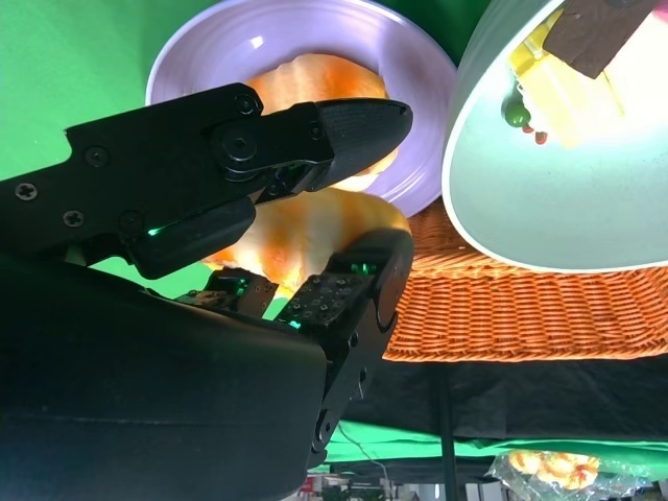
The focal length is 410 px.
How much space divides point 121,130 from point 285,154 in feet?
0.10

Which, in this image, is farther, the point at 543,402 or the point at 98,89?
the point at 543,402

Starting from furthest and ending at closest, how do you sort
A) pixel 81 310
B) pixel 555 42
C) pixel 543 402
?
pixel 543 402 → pixel 555 42 → pixel 81 310

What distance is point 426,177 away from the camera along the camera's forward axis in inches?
11.46

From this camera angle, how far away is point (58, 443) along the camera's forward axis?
49mm

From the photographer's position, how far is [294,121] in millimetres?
89

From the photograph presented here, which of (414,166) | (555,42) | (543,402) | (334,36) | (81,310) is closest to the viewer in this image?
(81,310)

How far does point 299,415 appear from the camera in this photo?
0.261 ft

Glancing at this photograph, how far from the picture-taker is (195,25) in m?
0.19

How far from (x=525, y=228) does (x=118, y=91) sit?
10.29 inches

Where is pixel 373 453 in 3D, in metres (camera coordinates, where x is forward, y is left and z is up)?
(0.950, -0.078, -0.481)

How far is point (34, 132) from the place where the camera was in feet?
0.87

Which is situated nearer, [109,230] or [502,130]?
[109,230]

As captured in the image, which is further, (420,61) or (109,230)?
(420,61)

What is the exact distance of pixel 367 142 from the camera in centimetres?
10.3

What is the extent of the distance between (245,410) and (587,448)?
97.2 cm

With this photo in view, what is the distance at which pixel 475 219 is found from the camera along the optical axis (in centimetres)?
23.1

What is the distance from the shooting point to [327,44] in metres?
0.22

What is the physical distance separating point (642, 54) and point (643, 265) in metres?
0.12

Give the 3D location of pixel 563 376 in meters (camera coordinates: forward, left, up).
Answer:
(0.876, -0.487, -0.276)

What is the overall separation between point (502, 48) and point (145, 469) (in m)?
0.15

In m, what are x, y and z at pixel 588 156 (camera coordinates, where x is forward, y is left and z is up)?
(0.258, -0.160, 0.060)

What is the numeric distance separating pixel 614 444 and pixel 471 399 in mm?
280
